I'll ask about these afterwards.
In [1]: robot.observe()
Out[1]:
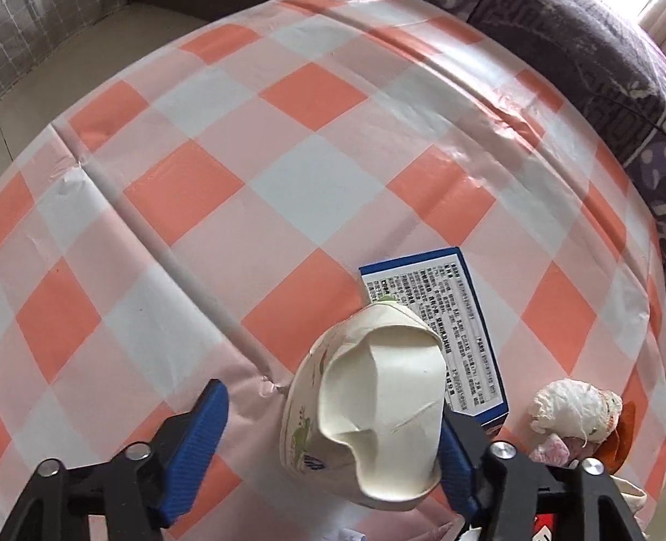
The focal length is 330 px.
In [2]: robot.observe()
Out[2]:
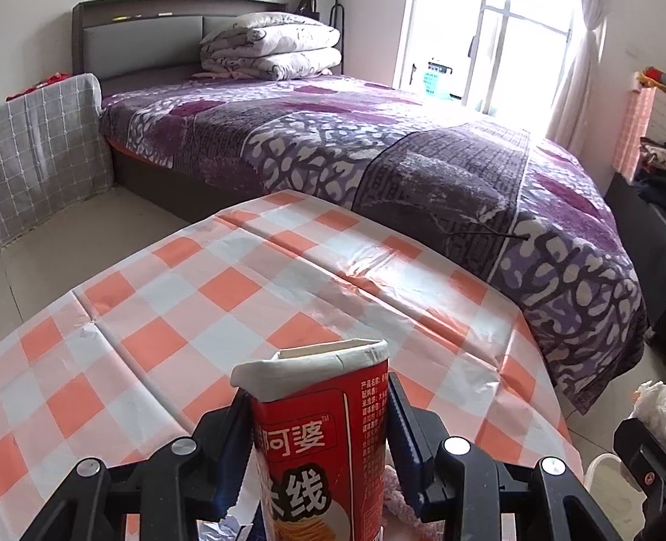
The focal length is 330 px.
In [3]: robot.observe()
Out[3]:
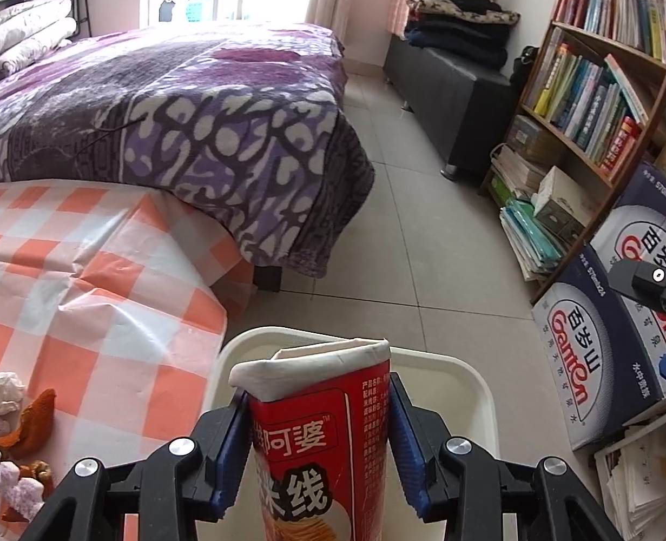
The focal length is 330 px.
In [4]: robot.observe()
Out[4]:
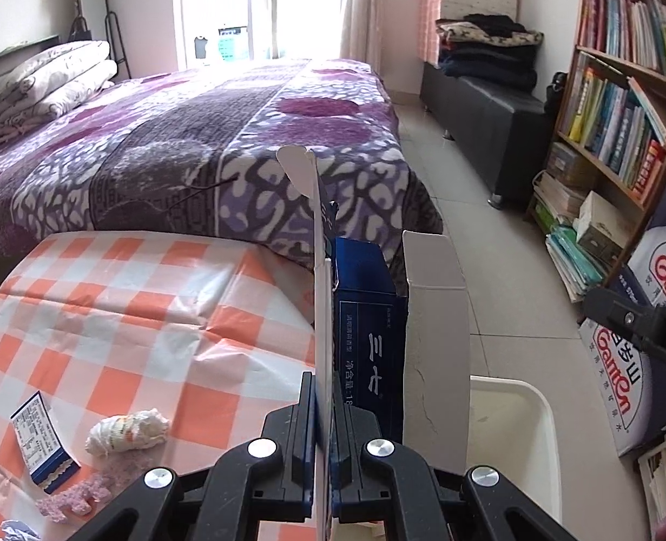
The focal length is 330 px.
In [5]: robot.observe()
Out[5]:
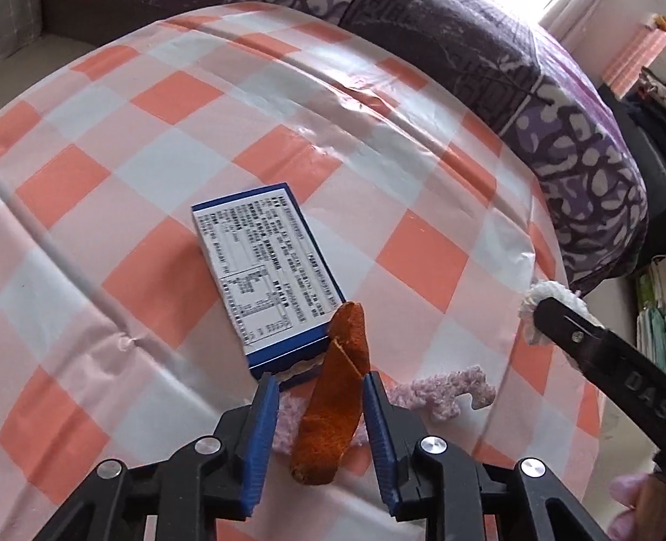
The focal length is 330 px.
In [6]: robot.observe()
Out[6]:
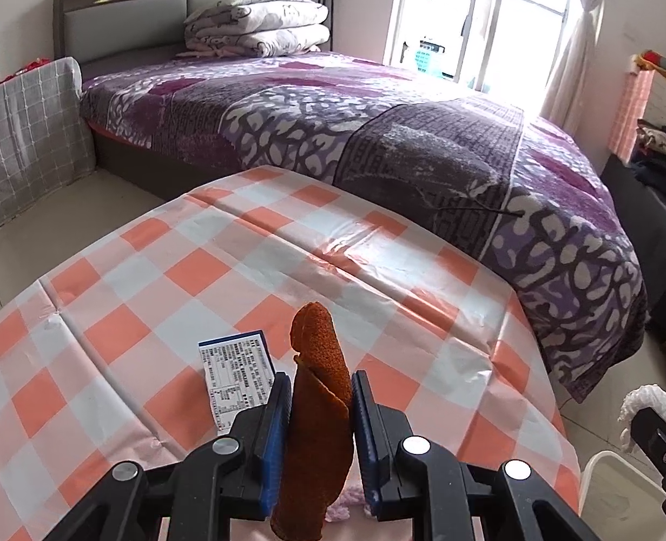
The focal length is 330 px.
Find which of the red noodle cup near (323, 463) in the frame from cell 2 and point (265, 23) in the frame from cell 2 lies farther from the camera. Point (265, 23) in the frame from cell 2
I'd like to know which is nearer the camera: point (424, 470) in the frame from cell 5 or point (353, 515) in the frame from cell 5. Point (424, 470) in the frame from cell 5
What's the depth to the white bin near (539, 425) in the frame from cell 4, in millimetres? About 279 mm
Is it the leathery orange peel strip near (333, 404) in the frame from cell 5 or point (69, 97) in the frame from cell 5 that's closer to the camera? The leathery orange peel strip near (333, 404) in the frame from cell 5
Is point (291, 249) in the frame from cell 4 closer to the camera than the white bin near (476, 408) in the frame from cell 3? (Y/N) N
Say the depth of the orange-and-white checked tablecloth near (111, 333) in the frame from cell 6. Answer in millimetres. About 268 mm
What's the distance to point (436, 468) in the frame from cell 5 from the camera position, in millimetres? About 67 mm
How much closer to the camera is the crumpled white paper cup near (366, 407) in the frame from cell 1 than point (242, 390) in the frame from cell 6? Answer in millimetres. 162 mm
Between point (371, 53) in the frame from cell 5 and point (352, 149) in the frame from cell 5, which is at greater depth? Point (371, 53) in the frame from cell 5
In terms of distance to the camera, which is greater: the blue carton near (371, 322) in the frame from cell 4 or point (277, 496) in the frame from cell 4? The blue carton near (371, 322) in the frame from cell 4
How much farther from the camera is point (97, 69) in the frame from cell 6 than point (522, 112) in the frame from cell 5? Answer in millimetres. 717 mm
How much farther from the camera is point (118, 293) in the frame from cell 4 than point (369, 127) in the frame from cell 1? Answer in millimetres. 166 mm
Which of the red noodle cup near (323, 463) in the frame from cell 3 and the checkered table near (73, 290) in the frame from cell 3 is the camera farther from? The checkered table
